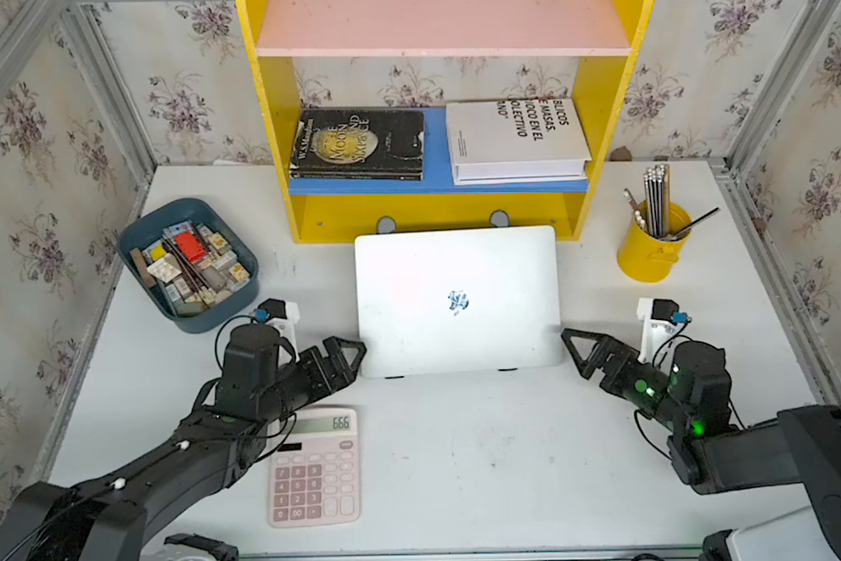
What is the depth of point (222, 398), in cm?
69.5
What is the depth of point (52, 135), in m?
0.97
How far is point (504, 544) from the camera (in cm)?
79.1
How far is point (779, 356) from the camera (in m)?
0.98
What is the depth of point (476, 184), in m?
0.99
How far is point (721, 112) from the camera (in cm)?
120.6
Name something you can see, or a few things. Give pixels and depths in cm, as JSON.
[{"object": "white paperback book", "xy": [486, 142], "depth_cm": 101.1}, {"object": "black book gold emblem", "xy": [329, 143], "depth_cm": 104.2}, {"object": "yellow pencil cup", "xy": [646, 257], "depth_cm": 100.1}, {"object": "yellow pink blue shelf", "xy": [289, 15], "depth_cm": 85.2}, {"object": "teal bin of blocks", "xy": [188, 259], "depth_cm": 104.4}]
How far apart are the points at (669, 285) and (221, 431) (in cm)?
76.5
